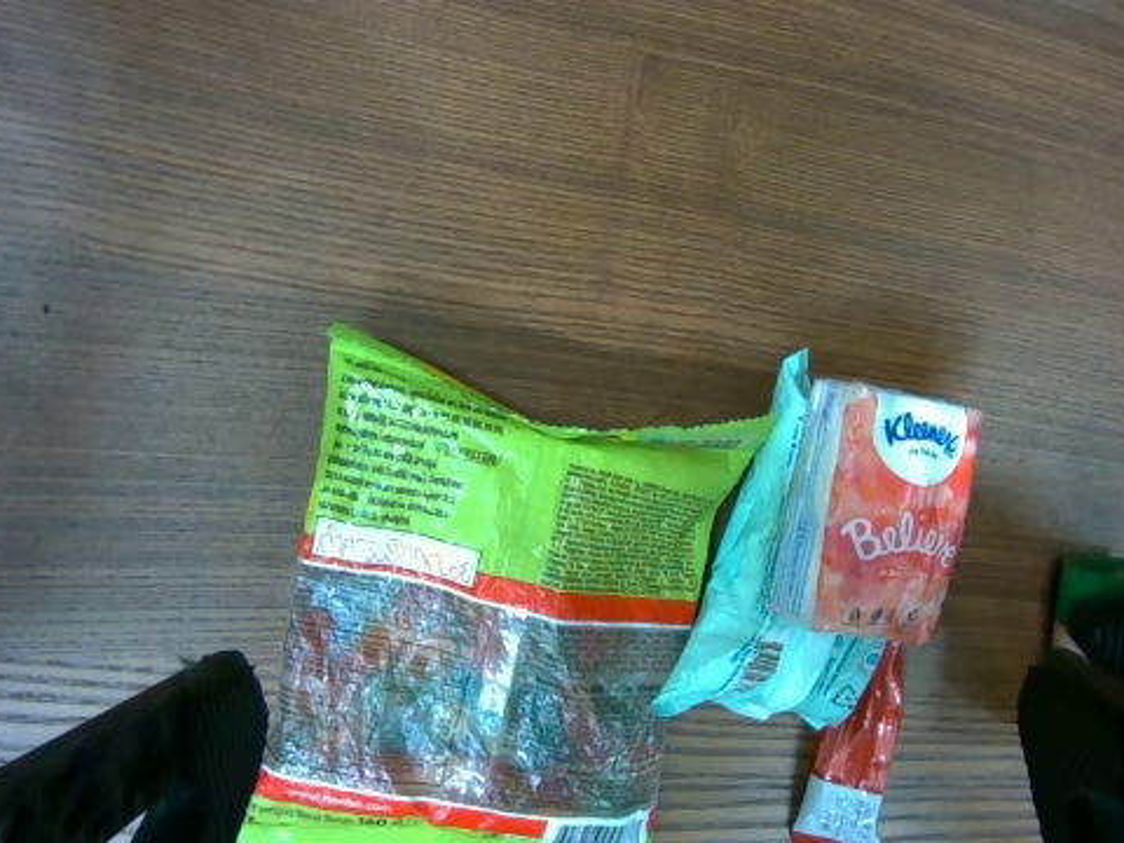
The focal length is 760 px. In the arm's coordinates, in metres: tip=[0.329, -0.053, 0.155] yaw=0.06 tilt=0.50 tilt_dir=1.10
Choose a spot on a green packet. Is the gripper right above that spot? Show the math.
Green packet: pixel (506, 537)
Going straight down, the gripper lands at: (520, 518)
Error right in the picture ~ -0.004 m
Error up in the picture ~ -0.006 m
Picture right, in the arm's axes = (cos(yaw), sin(yaw)) = (cos(0.06), sin(0.06)) = (0.998, 0.060)
Picture up, in the arm's axes = (-sin(yaw), cos(yaw)) = (-0.060, 0.998)
Move = error right * picture right + error up * picture up = -0.004 * (0.998, 0.060) + (-0.006) * (-0.060, 0.998) = (-0.004, -0.006) m
Target = tip + move = (0.329, -0.053) + (-0.004, -0.006) = (0.325, -0.059) m
Distance to move = sqrt((-0.004)**2 + (-0.006)**2) = 0.007 m
Lined up (within 0.02 m)? 0.007 < 0.02, so yes
